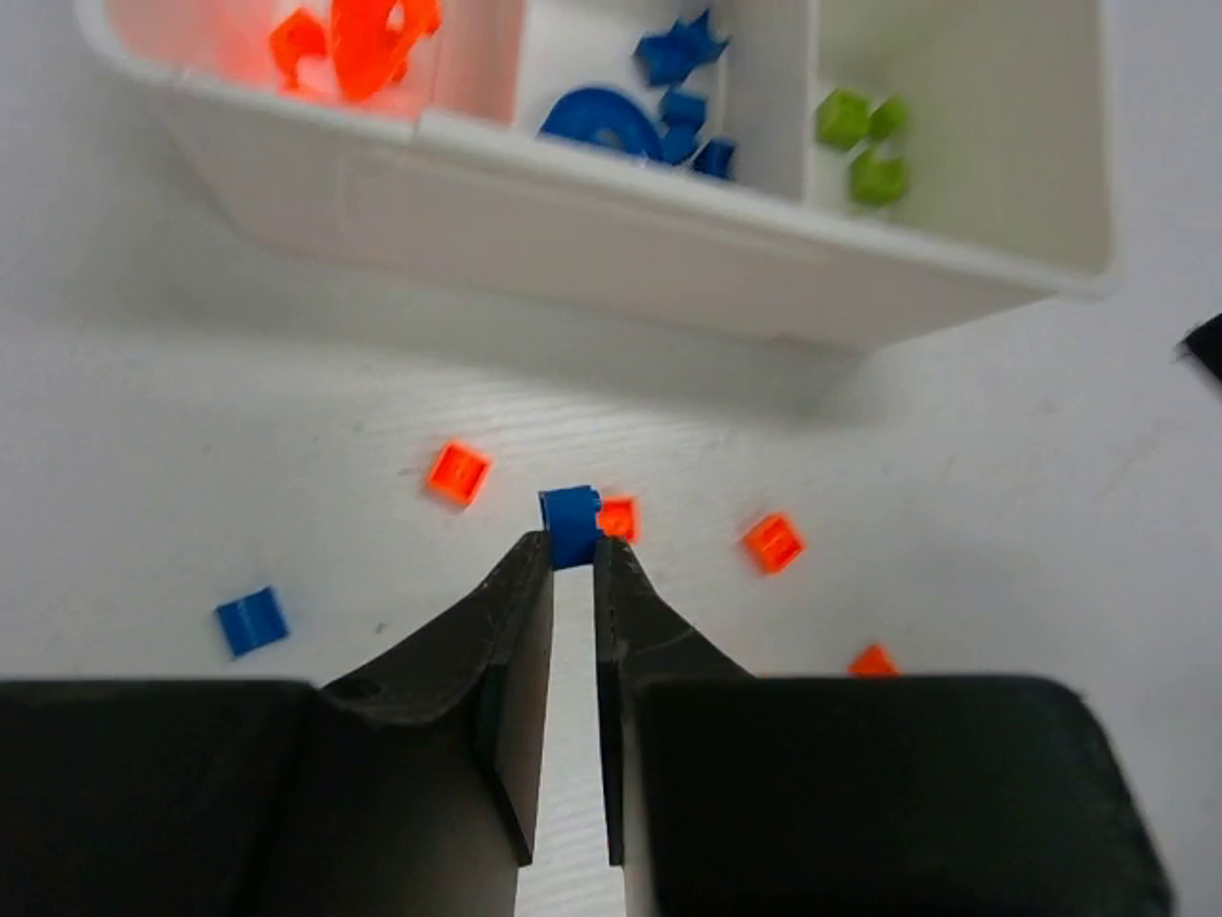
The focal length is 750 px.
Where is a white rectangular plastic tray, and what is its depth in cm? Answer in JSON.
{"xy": [434, 180], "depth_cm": 17.7}
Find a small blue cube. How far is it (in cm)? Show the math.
Pixel: (252, 621)
Endpoints: (243, 599), (261, 645)
Size in the image = √((261 - 243)² + (645 - 599)²) = 49 px
Real size ≈ 1.4 cm
Distance from the camera = focal length × real size / size in the image = 750 × 1.4 / 49 = 21.4 cm
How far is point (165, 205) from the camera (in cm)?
22.7
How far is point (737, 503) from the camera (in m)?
0.272
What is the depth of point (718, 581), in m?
0.265
